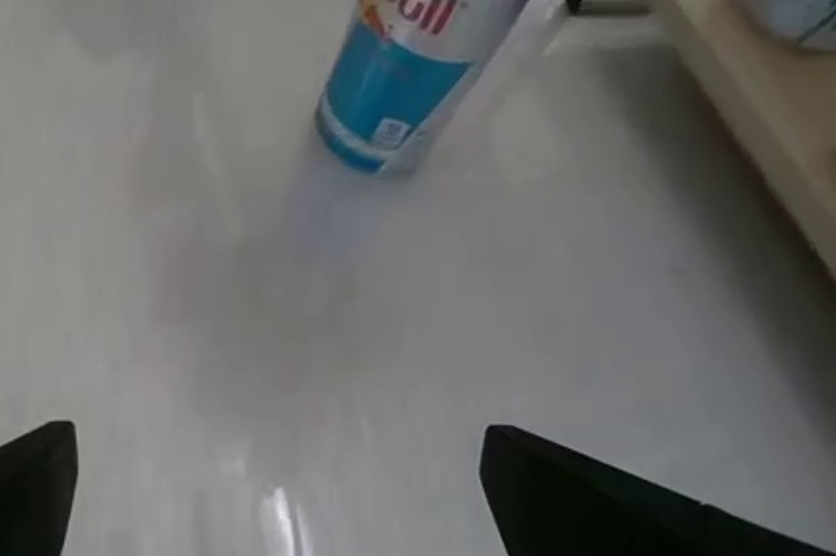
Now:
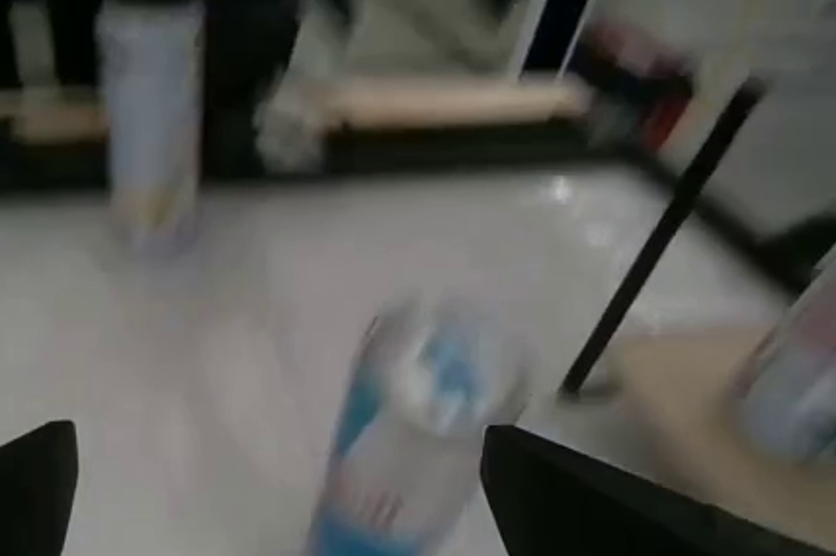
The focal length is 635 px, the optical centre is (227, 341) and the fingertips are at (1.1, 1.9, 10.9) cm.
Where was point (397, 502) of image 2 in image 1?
[452, 2]
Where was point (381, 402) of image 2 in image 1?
out of view
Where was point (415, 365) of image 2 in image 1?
out of view
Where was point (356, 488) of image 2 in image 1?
out of view
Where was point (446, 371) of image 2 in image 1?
out of view
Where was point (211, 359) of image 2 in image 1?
out of view
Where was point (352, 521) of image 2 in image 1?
[398, 23]
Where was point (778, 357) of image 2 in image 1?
out of view
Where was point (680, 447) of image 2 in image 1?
[696, 40]
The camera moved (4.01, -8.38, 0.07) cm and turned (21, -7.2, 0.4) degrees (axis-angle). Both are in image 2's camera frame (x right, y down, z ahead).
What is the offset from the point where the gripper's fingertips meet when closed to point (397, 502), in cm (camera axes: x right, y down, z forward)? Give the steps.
Same point in image 1: (452, 2)
Lens distortion: small
Corrected for the turn = (452, 2) rotated by (-21, 7.2, -0.4) degrees = (513, 251)
Parallax in y = 251 - 502 = -251 px
Pixels from centre = 251 - 341 = -90 px
Depth = (focal length * move down - pixels from centre * move ahead) / parallax = (635 * (-8.38) - (-90) * 0.07) / (-251) = (-5321.3 - (-6.3)) / (-251) = -5315 / (-251) = 21.2 cm
Right of the camera = (x - centre x) * depth / focal length = (397 - 227) * 21.2 / 635 = 5.7 cm
Down from the camera = (y - centre y) * depth / focal length = (502 - 341) * 21.2 / 635 = 5.4 cm
Offset = (right, down, depth) - fingertips = (5.7, 5.4, 21.2) - (1.1, 1.9, 10.9) = (4.6, 3.5, 10.3) cm
Would the fingertips close on that exact spot? no
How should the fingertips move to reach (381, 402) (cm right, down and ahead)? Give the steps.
Same point in image 1: out of view, so can't triangulate
Depth ≈ 19.4 cm
Right of the camera = (x - centre x) * depth / focal length = (381 - 227) * 19.4 / 635 = 4.7 cm
Down from the camera = (y - centre y) * depth / focal length = (402 - 341) * 19.4 / 635 = 1.9 cm
Offset = (right, down, depth) - fingertips = (4.7, 1.9, 19.4) - (1.1, 1.9, 10.9) = (3.6, 0.0, 8.5) cm
Would the fingertips close on that exact spot? no
